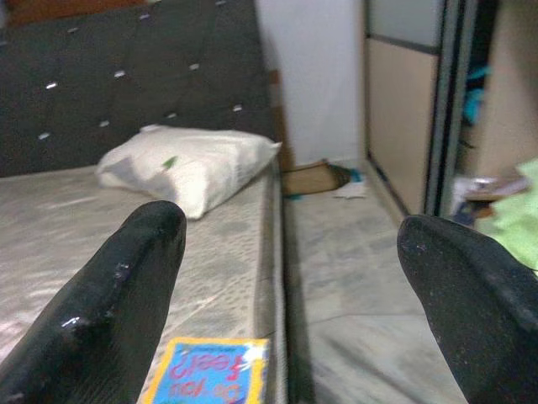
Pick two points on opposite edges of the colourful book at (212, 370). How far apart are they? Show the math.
True span ~ 16.3 cm
Opposite edges: (156, 370), (266, 370)
Span in pixels = 266 - 156 = 110 px
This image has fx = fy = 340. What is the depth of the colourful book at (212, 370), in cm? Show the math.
Distance from the camera = focal length * true span / span in pixels = 340 * 16.3 / 110 = 50.4 cm
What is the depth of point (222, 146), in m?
0.977
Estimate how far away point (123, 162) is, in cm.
112.9
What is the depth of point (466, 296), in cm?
7.2
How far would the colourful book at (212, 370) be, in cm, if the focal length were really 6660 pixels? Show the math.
Distance from the camera = focal length * true span / span in pixels = 6660 * 16.3 / 110 = 986.9 cm
